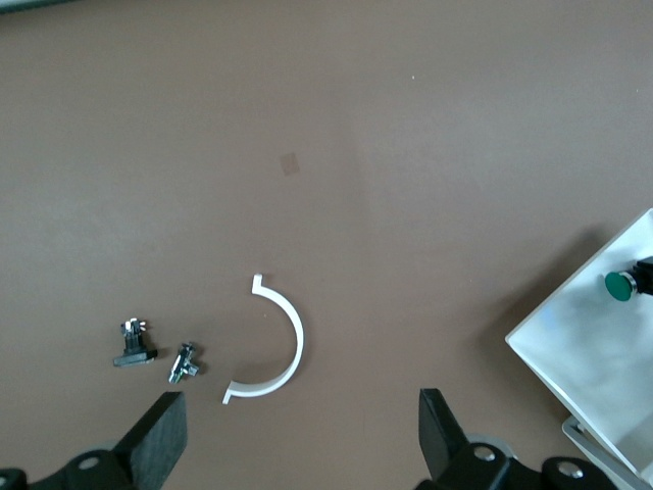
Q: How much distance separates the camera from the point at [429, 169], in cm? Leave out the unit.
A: 56.9
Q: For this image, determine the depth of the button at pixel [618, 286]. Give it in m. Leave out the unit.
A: 0.491
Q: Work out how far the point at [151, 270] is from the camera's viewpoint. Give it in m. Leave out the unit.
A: 0.581
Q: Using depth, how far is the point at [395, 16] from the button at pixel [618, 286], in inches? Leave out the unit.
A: 18.3
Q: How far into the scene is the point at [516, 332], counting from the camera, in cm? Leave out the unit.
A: 51.1
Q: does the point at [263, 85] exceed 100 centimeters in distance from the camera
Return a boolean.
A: false
